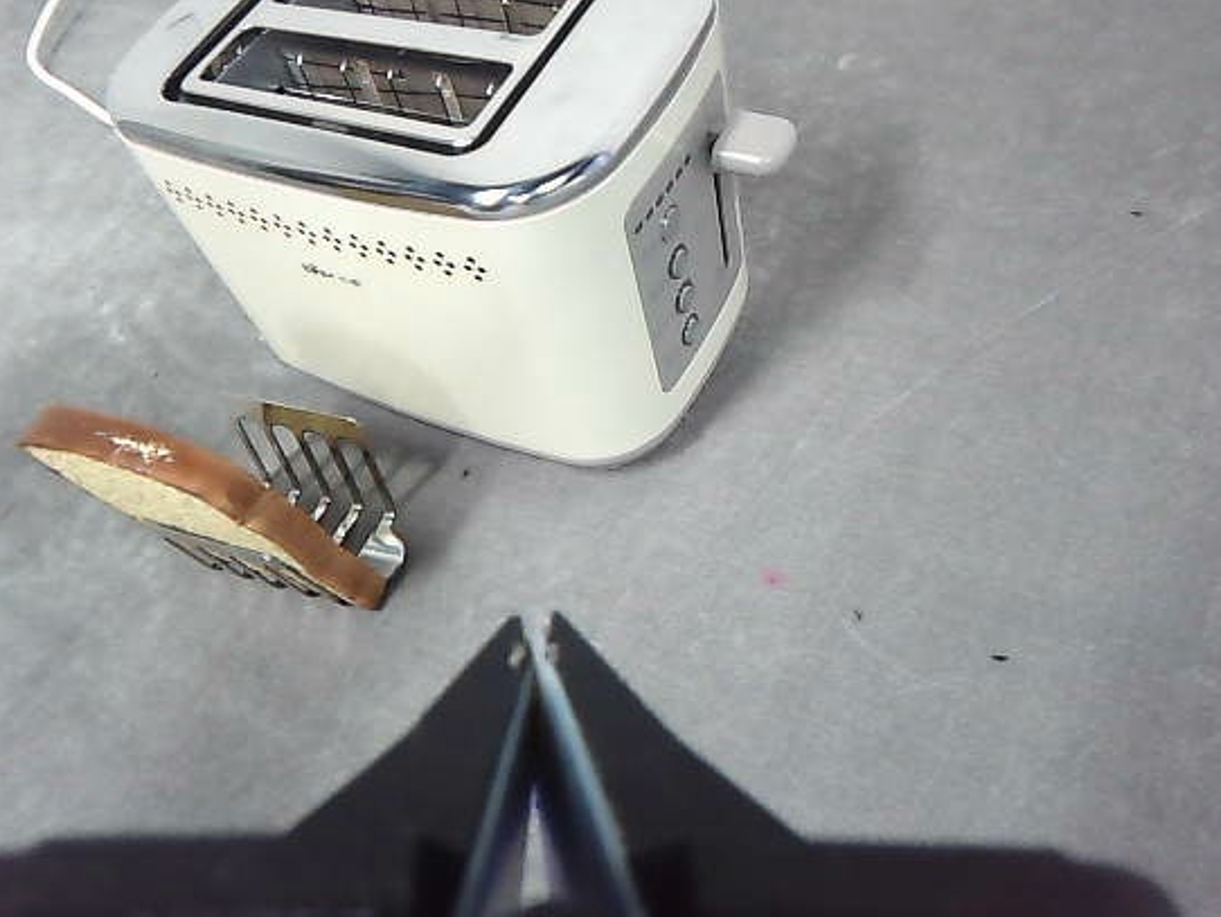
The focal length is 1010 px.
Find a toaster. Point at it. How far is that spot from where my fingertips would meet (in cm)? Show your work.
Where the fingertips would meet: pixel (544, 688), depth ≈ 12.3 cm
Toaster: pixel (471, 269), depth ≈ 36.8 cm
Forward = object depth - fingertip depth = 36.8 - 12.3 = 24.5 cm
Right of the fingertips ≈ -2.4 cm
Down from the fingertips ≈ -9.3 cm
Distance = √(forward² + right² + down²) = √(24.5² + (-2.4)² + (-9.3)²) = 26.3 cm
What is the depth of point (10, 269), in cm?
68.7
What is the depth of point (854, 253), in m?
0.52
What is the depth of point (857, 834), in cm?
36.8
